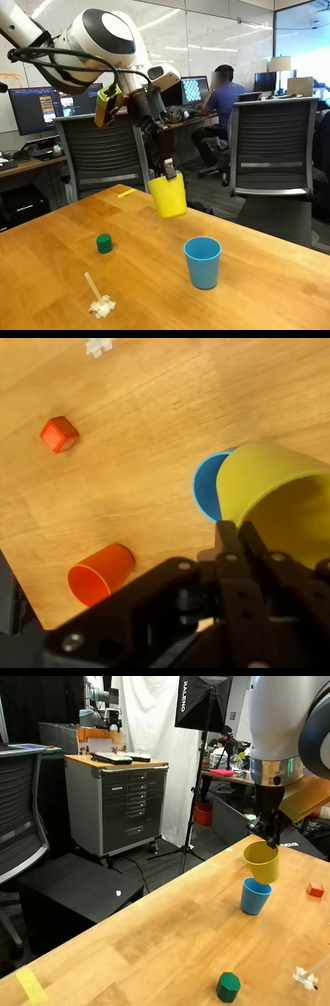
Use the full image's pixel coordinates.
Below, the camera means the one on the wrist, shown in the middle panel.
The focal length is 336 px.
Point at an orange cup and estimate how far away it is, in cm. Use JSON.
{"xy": [115, 562], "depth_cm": 49.5}
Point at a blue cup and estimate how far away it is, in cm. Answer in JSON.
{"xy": [205, 489], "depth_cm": 35.4}
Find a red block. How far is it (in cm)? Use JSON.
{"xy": [60, 434], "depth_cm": 46.4}
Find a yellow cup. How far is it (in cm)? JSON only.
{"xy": [267, 476], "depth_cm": 16.6}
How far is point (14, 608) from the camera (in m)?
1.473
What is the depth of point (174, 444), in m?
0.426
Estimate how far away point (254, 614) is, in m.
0.089
